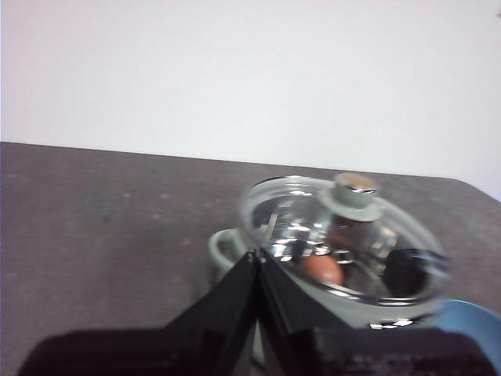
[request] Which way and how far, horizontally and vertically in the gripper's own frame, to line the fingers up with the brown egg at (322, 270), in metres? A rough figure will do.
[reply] 0.08m to the right; 0.16m down
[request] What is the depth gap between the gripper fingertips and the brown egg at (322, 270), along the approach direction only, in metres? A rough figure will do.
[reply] Roughly 0.25m
